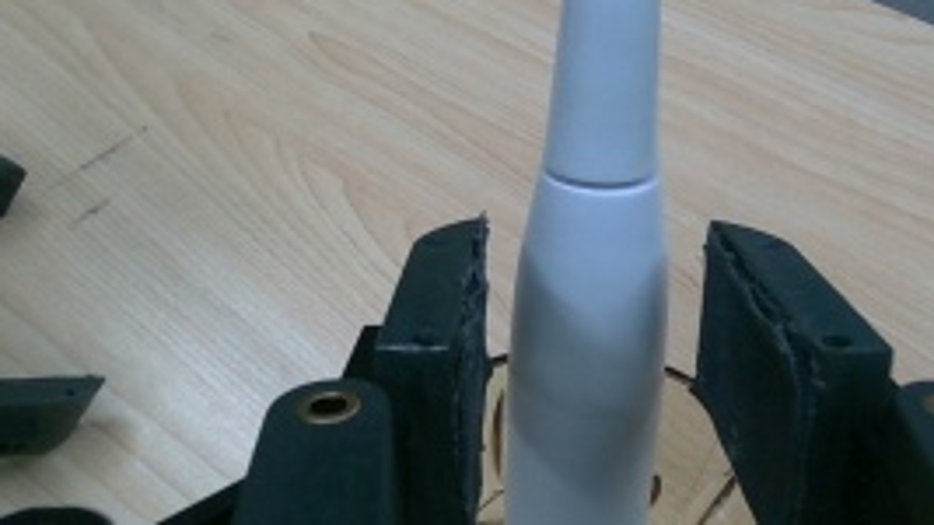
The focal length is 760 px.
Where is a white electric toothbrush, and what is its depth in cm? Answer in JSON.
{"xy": [589, 274], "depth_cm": 8.6}
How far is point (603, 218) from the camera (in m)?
0.085
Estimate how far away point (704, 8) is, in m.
0.356
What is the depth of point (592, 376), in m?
0.090
